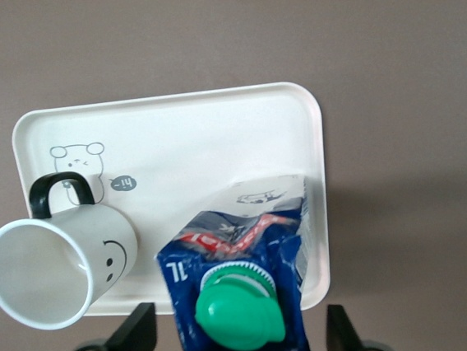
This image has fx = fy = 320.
Q: If the tray seen at (154, 156) were picked up and set down at the green cap seen at (238, 312), which way would it have moved across the image: left or right?
A: right
Q: If only the cup can move, must it move right to line up with the gripper?
A: yes
Q: Going by the picture alone, is the cup up or down from the tray seen at (154, 156)? One word.
A: down
Q: How does the cup compare with the green cap seen at (238, 312) in distance from the camera? Answer farther or closer.
A: farther
Q: Down or up in the picture: which way must the green cap seen at (238, 312) go to end up at the tray seen at (154, 156)?
A: up
